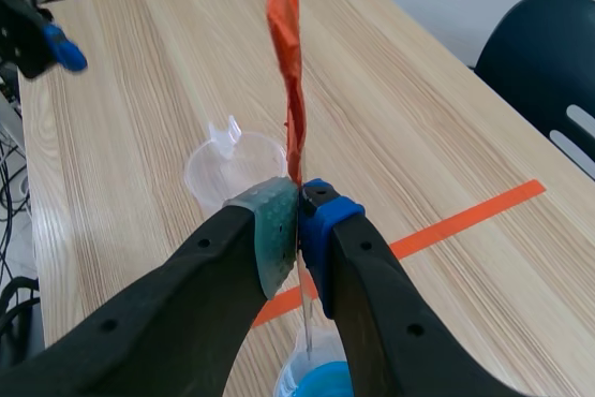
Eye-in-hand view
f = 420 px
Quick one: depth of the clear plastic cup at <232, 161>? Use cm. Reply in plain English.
I'd estimate 40.6 centimeters.
